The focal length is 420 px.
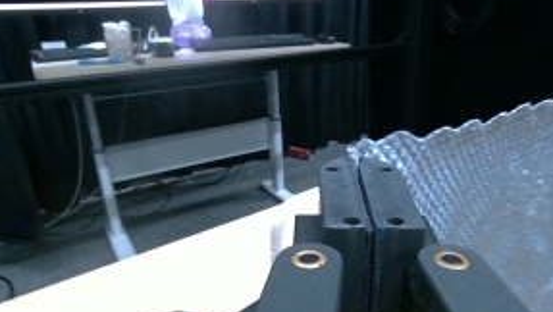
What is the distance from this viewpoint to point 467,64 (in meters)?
1.47

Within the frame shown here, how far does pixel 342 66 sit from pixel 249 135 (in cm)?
96.4

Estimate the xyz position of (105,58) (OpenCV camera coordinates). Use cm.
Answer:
(-49.5, -28.2, 127.2)

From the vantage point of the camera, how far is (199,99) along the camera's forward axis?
213.0 cm

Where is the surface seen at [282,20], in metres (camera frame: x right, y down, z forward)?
(0.034, -0.693, 2.167)

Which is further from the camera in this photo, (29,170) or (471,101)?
(29,170)

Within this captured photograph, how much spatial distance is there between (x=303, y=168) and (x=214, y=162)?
19.00 inches

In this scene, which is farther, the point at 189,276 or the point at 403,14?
the point at 403,14

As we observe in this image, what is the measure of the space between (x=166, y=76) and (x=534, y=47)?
42.77 inches

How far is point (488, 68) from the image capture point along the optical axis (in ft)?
4.55

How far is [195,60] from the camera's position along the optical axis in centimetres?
124.8

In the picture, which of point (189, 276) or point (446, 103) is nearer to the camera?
point (189, 276)

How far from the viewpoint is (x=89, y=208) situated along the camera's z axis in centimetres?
198.1

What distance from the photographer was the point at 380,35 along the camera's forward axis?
153.7cm

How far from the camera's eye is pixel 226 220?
183.1 centimetres

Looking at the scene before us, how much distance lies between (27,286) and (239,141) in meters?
0.95

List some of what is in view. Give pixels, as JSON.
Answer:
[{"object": "cloth", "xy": [542, 199]}]

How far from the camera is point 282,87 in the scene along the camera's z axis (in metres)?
2.37
